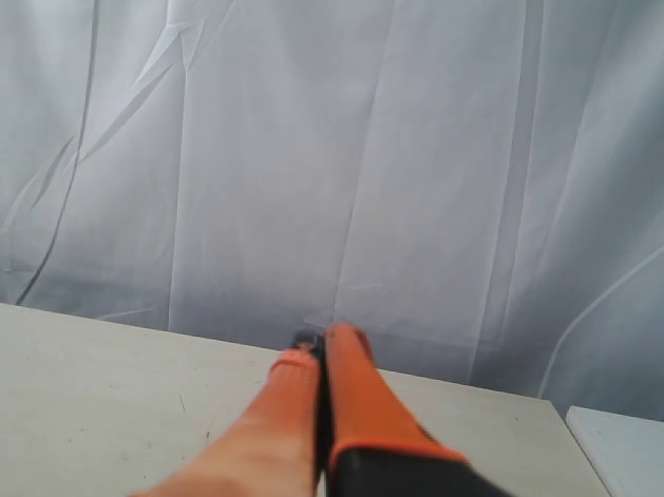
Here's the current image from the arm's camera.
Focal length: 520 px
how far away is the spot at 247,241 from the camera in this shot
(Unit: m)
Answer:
0.742
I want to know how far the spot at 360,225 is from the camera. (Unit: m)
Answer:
0.726
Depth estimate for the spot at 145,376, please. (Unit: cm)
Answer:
62.2
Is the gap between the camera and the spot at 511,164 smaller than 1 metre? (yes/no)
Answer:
yes
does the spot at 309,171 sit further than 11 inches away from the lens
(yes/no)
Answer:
yes
